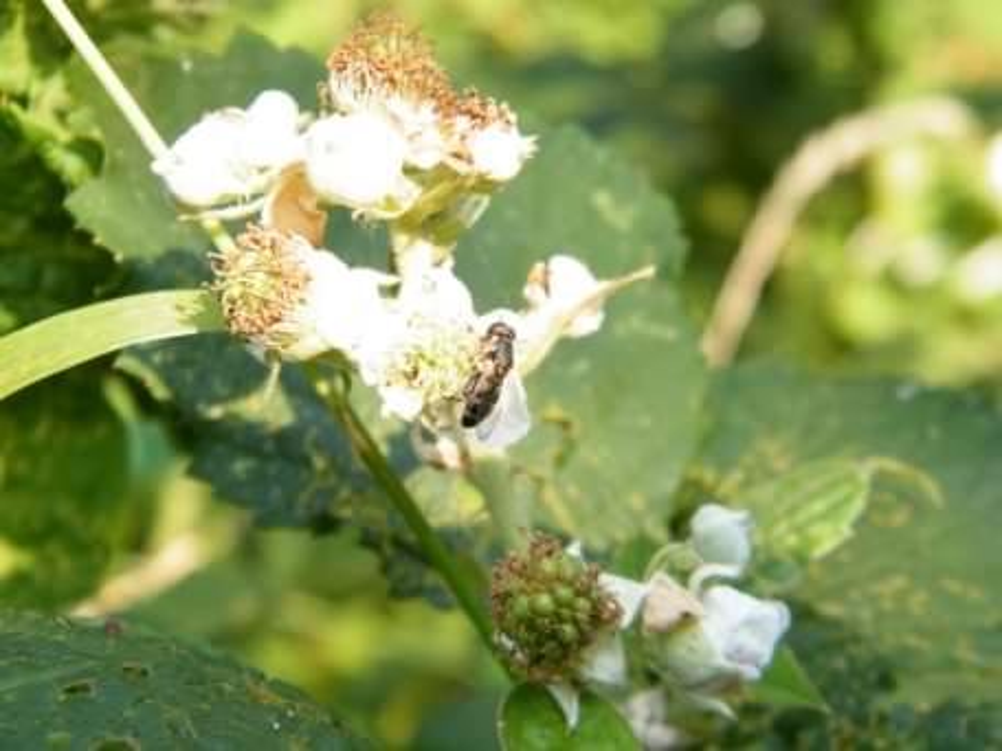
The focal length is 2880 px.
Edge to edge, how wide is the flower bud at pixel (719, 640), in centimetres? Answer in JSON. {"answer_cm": 0.8}
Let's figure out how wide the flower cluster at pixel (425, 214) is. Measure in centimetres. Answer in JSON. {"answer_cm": 3.4}
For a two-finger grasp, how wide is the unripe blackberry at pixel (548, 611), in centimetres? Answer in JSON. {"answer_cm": 1.1}
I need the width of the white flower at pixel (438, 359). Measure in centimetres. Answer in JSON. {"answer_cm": 1.4}
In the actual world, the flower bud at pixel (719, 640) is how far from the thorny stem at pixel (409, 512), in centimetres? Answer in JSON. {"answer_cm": 2.8}
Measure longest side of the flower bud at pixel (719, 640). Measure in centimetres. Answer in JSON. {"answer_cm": 1.2}
